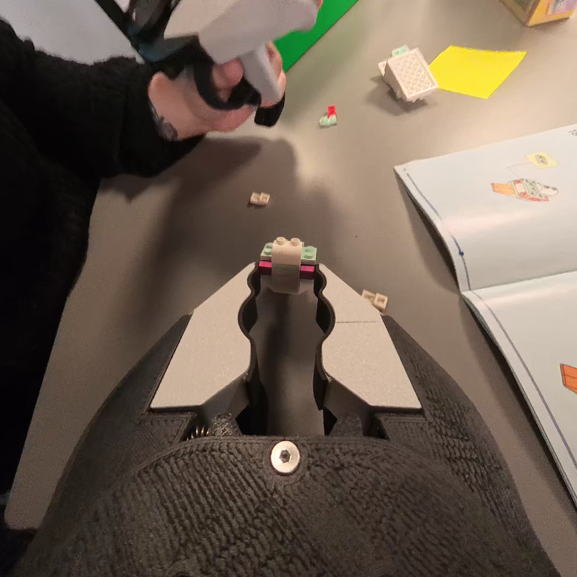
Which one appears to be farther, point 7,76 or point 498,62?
point 498,62

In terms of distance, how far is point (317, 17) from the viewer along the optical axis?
0.320 metres

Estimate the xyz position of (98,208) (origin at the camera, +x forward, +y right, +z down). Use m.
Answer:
(0.251, -0.197, -0.082)

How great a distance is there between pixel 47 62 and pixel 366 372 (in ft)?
1.246

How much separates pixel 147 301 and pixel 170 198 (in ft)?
0.365

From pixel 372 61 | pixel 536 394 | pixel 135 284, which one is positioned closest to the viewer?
pixel 536 394

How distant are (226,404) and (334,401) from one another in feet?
0.101

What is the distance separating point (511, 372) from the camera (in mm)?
133

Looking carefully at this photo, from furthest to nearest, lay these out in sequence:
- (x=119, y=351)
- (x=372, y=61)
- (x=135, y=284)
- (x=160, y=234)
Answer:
(x=372, y=61) → (x=160, y=234) → (x=135, y=284) → (x=119, y=351)

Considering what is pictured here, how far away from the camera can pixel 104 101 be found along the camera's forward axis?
232 millimetres

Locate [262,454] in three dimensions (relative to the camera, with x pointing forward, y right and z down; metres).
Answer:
(0.050, -0.005, 0.035)

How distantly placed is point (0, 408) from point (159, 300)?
0.172 meters

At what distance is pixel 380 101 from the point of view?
0.258m

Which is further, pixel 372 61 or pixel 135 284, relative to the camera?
pixel 372 61

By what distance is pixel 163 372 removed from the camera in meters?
0.072

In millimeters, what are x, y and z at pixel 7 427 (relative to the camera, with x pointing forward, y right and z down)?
(218, -253, 125)

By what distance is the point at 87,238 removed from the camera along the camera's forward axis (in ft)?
0.761

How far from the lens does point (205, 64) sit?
147 millimetres

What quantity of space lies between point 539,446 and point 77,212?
37.7 centimetres

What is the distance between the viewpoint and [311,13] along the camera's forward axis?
0.105 meters

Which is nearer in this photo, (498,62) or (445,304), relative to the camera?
(445,304)

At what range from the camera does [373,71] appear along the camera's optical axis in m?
0.285

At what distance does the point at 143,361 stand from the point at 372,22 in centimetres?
50.1
